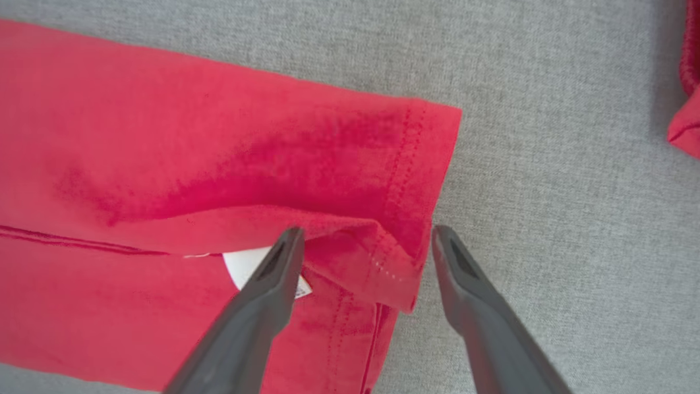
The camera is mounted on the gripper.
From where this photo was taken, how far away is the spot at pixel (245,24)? 128 mm
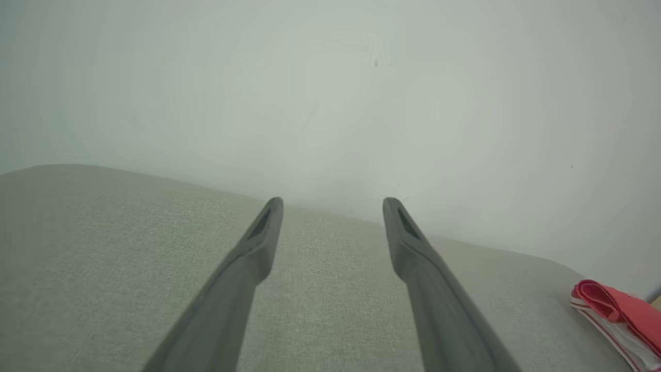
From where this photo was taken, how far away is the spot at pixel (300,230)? 336 mm
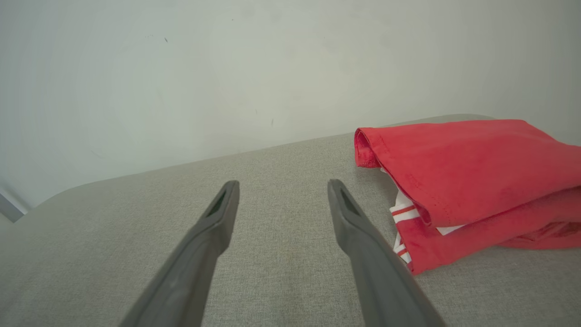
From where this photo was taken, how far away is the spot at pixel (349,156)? 348 mm
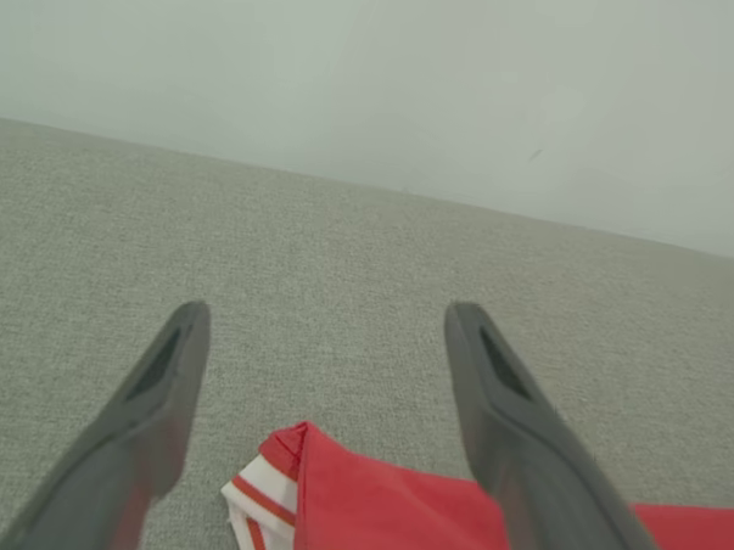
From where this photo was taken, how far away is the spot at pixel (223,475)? 198 mm
